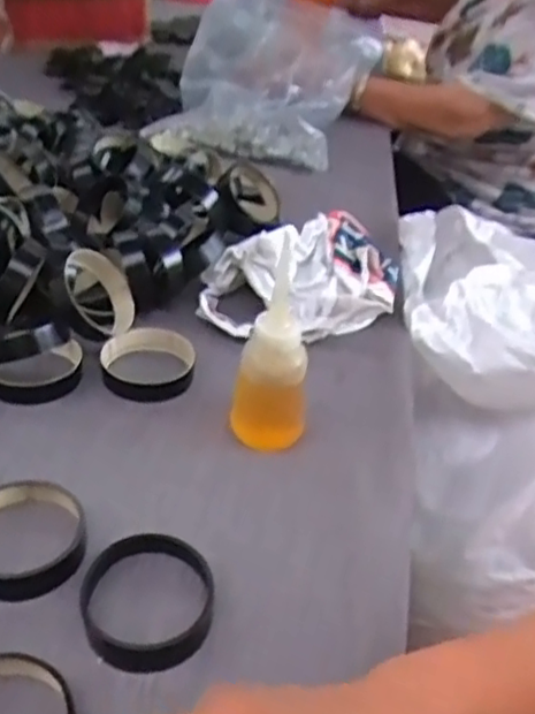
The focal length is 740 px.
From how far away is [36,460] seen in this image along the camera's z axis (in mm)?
457

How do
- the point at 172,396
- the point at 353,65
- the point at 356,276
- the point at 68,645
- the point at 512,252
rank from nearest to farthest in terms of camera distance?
the point at 68,645, the point at 172,396, the point at 356,276, the point at 512,252, the point at 353,65

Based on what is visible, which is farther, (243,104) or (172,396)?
(243,104)

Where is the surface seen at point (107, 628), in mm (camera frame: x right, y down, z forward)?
(-81, 137, 375)

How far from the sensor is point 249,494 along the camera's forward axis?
0.450m

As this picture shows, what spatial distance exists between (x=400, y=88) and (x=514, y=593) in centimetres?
66.9

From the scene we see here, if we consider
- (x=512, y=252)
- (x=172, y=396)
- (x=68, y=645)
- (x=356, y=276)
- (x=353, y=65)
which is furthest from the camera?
(x=353, y=65)

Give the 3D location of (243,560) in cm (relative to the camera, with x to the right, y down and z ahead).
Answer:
(-1.3, 11.1, 40.7)

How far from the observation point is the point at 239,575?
39.9cm

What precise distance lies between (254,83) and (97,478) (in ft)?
2.243

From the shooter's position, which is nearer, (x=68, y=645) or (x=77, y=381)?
(x=68, y=645)

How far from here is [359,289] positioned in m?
0.600

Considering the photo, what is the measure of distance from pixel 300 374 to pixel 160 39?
1047 mm

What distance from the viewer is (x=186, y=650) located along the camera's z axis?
370 mm

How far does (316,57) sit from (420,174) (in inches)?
10.86

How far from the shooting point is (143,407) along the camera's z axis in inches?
20.09

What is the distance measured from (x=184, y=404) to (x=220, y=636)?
0.599 feet

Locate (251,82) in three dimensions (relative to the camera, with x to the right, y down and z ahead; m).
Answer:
(-0.022, -0.365, 0.980)

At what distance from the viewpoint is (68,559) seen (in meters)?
0.400

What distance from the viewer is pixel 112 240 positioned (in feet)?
1.927

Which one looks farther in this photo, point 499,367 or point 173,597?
point 499,367

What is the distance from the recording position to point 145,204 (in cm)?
64.5

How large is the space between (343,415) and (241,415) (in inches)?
3.16
